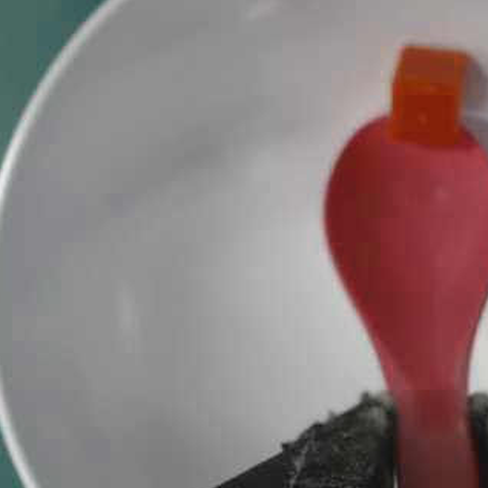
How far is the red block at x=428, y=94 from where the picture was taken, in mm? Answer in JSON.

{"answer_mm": 194}

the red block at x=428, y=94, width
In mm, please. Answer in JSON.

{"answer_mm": 14}

